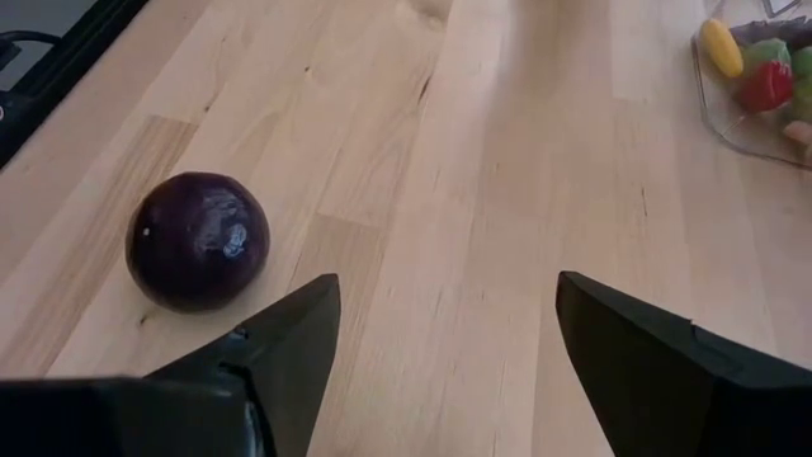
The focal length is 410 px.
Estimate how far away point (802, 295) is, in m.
0.26
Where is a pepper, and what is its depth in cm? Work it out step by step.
Pixel: (765, 93)
Opposite edges: (753, 73), (783, 103)
Size in pixels = √((783 − 753)² + (103 − 73)²) = 42 px
Real size ≈ 3.2 cm
Distance = focal length × real size / size in pixels = 410 × 3.2 / 42 = 31.2 cm
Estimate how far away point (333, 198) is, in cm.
25.5
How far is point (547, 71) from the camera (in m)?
0.33
